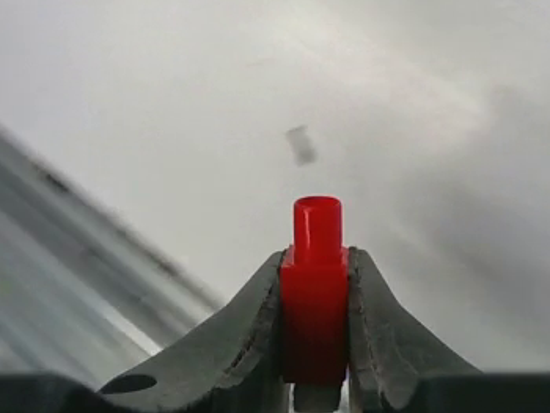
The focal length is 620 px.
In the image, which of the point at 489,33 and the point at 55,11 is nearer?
the point at 489,33

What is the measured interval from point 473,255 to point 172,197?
0.355 ft

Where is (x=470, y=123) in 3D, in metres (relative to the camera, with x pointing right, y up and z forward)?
(0.051, 0.022, 0.156)

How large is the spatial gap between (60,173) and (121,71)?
57 millimetres

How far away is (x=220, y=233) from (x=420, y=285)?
72mm

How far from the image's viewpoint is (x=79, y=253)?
0.855ft

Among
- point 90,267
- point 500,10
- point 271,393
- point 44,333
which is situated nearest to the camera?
point 271,393

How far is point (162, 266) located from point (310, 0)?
11.5cm

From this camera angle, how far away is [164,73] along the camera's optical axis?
0.684 ft

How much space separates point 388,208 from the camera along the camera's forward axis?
17.7 centimetres

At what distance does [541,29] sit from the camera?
0.458 ft

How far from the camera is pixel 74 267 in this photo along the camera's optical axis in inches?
10.44

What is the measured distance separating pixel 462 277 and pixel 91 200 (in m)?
0.146

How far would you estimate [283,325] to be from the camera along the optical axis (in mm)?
112

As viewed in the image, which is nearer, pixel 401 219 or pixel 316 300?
pixel 316 300

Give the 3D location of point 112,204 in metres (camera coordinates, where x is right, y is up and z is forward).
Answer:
(-0.061, 0.001, 0.242)

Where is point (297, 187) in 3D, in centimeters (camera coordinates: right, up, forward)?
(0.7, 0.6, 19.3)

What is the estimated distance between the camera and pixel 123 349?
0.262 meters

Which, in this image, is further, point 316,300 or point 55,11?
point 55,11

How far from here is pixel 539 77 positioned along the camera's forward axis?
5.63 inches

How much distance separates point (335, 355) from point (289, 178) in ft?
0.270

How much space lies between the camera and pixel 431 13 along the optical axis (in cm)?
15.3

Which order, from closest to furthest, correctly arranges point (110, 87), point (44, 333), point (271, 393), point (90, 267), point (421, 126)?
point (271, 393)
point (421, 126)
point (110, 87)
point (90, 267)
point (44, 333)
